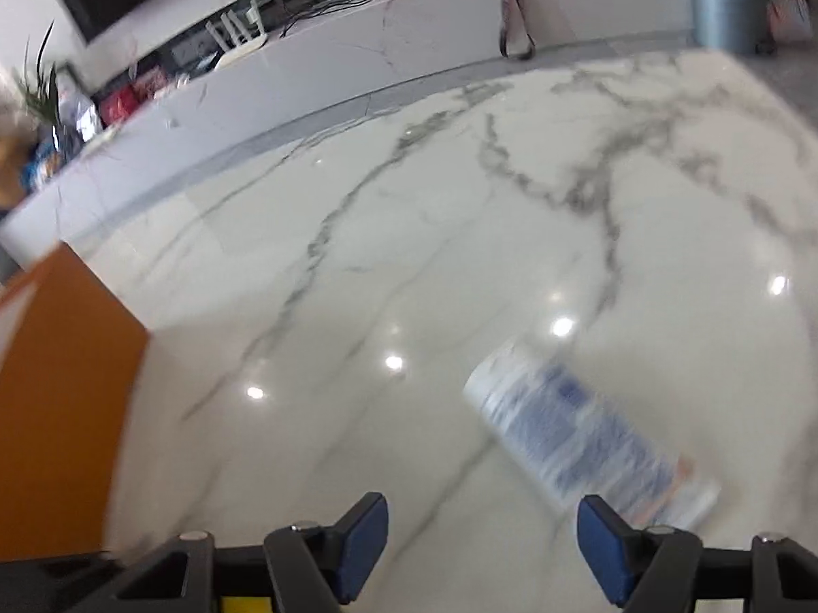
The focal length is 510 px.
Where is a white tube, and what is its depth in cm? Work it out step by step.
Position in the image: (588, 445)
Edges: (548, 496), (616, 410)
Size in the image = √((616 − 548)² + (496 − 410)²) = 110 px
True size ≈ 4.5 cm
Depth = focal length × true size / size in the image = 510 × 4.5 / 110 = 20.9 cm
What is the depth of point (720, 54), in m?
0.403
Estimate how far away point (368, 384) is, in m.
0.272
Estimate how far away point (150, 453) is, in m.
0.287
